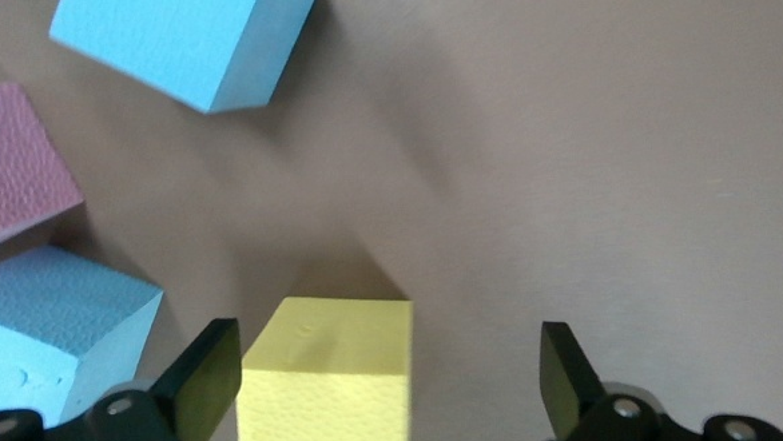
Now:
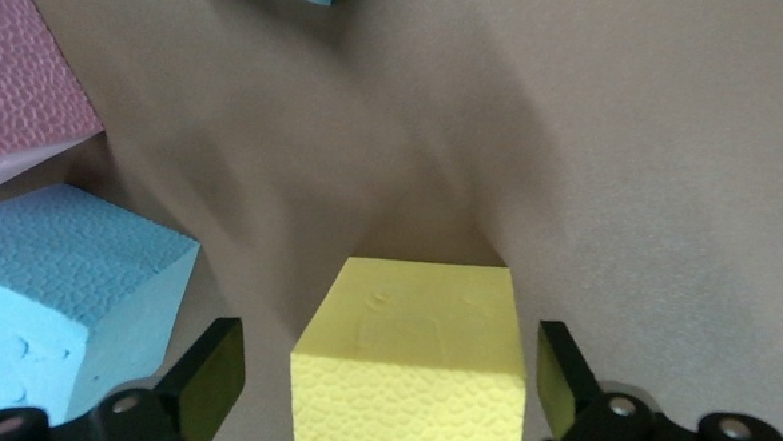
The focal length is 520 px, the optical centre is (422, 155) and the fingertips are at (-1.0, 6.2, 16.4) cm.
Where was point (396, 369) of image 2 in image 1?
[314, 376]
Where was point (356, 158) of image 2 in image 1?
[288, 220]
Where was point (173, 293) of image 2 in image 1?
[141, 331]
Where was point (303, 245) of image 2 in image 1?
[248, 289]
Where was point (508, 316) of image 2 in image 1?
[403, 336]
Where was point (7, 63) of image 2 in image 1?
[11, 152]
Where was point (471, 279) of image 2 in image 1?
[377, 311]
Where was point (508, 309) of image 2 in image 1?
[404, 331]
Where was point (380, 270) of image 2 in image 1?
[308, 306]
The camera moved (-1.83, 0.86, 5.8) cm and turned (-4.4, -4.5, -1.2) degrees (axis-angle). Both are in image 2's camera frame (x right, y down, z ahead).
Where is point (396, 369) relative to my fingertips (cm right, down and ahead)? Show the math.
In image 1: (314, 376)
Lens distortion: small
With the camera's turn undone = (314, 376) rotated by (4.4, 4.5, 1.2) degrees = (354, 326)
Shift in y = 326 - 369 = -43 px
Pixels from centre = 326 - 155 = 171 px
Depth = (focal length · move down - pixels from centre · move ahead) / shift = (520 · 0.86 - 171 · 5.8) / (-43) = (447.2 - 991.8) / (-43) = -544.6 / (-43) = 12.7 cm
Right of the camera = (x - centre x) · depth / focal length = (396 - 422) · 12.7 / 520 = -0.6 cm
Down from the camera = (y - centre y) · depth / focal length = (369 - 155) · 12.7 / 520 = 5.2 cm
From the fingertips = (right, down, depth) - fingertips = (-0.6, 5.2, 12.7) - (-1.0, 6.2, 16.4) = (0.4, -1.0, -3.7) cm
Is that point where the fingertips would close? maybe
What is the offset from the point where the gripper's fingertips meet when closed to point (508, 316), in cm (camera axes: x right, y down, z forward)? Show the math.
In image 1: (403, 336)
Lens distortion: small
With the camera's turn undone = (403, 336) rotated by (4.4, 4.5, 1.2) degrees = (441, 292)
Shift in x = 441 - 508 = -67 px
Pixels from centre = 441 - 422 = 19 px
Depth = (focal length · move right - pixels from centre · move ahead) / shift = (520 · (-1.83) - 19 · 5.8) / (-67) = (-951.6 - 110.2) / (-67) = -1061.8 / (-67) = 15.8 cm
Right of the camera = (x - centre x) · depth / focal length = (508 - 422) · 15.8 / 520 = 2.6 cm
Down from the camera = (y - centre y) · depth / focal length = (316 - 155) · 15.8 / 520 = 4.9 cm
From the fingertips = (right, down, depth) - fingertips = (2.6, 4.9, 15.8) - (-1.0, 6.2, 16.4) = (3.6, -1.3, -0.6) cm
Is that point where the fingertips would close? maybe
